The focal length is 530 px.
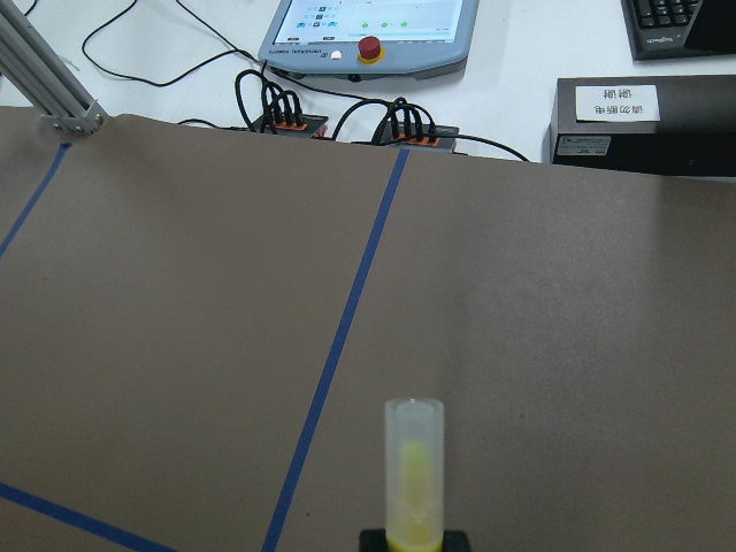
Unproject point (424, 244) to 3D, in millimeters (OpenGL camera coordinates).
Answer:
(51, 27, -477)

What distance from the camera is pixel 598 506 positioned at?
35.9 centimetres

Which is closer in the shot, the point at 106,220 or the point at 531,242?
the point at 531,242

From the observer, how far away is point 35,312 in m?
0.52

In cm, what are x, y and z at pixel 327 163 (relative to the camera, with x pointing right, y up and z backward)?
(-4.2, 11.2, -54.1)

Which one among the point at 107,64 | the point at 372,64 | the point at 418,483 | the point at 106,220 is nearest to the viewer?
the point at 418,483

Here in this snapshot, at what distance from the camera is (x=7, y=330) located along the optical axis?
520 mm

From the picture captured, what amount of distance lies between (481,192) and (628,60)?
0.34 m

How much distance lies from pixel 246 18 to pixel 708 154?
687 millimetres

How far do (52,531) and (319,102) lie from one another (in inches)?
22.19

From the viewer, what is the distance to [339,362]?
1.447ft

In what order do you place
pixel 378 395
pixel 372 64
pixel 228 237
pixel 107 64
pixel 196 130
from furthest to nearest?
pixel 107 64 > pixel 372 64 > pixel 196 130 > pixel 228 237 > pixel 378 395

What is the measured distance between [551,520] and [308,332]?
23.3 cm

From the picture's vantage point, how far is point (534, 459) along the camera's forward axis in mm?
380

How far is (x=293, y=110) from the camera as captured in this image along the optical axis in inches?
28.21

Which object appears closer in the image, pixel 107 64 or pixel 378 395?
pixel 378 395

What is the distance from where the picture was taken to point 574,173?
48.1cm

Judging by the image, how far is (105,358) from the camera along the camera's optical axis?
48.5 centimetres

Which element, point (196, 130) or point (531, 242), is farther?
point (196, 130)

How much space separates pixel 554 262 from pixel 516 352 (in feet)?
0.28

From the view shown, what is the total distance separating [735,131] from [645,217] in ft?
0.54

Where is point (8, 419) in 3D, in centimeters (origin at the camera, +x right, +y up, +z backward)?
(-32.3, -13.1, -47.5)

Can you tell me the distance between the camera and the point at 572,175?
480 mm
